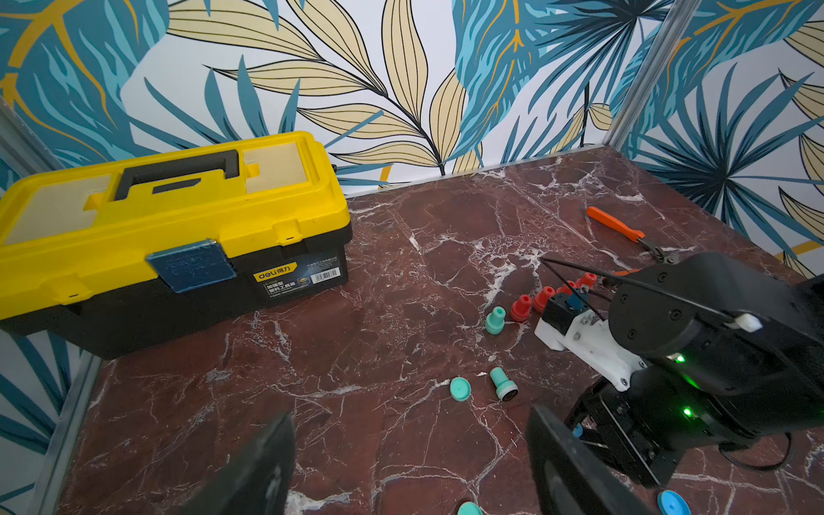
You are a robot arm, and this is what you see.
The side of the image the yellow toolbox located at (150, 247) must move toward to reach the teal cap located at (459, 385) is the right.
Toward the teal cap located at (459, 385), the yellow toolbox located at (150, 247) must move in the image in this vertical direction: down.
